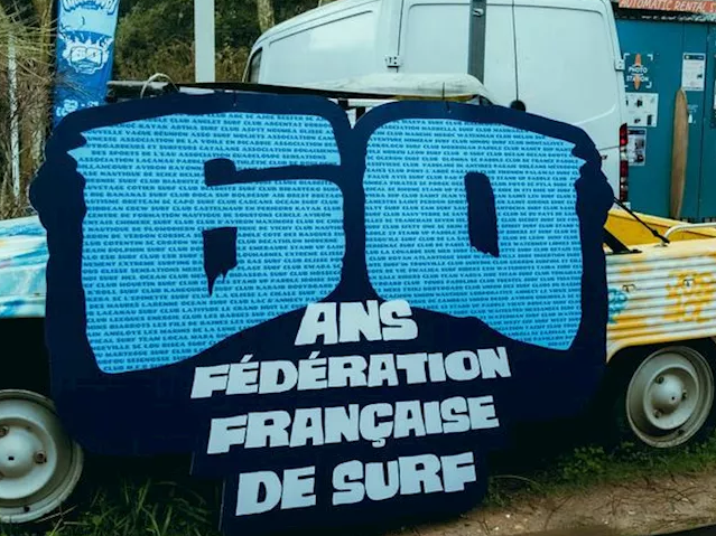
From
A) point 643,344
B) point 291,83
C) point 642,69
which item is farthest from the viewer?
point 642,69

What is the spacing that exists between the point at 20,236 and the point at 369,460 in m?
1.51

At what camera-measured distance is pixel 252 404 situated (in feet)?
12.0

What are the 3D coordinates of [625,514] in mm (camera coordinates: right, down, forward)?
(1075, 990, 4069)

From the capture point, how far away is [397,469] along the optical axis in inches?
150

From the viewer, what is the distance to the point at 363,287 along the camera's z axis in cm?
379

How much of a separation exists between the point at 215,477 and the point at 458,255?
1201 mm

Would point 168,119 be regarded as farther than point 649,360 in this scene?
No

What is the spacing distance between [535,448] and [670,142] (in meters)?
6.53

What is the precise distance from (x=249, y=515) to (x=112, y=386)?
0.66 m

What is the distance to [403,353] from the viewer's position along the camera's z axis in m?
3.81

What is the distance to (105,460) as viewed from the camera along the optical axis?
12.8ft

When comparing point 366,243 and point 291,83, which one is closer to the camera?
point 366,243

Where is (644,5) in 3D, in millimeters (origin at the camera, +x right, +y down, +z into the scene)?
(2889, -2655, 10178)

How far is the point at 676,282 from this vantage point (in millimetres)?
4356

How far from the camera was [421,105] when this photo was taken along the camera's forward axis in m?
3.90

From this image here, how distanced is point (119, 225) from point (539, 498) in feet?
6.60

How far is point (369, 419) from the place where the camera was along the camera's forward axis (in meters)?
3.76

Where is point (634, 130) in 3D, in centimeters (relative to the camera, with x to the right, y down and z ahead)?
(278, -139, 1017)

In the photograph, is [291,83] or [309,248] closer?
[309,248]

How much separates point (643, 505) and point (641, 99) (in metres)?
6.81

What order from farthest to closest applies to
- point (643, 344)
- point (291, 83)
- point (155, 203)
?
point (291, 83), point (643, 344), point (155, 203)

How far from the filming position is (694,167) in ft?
34.3
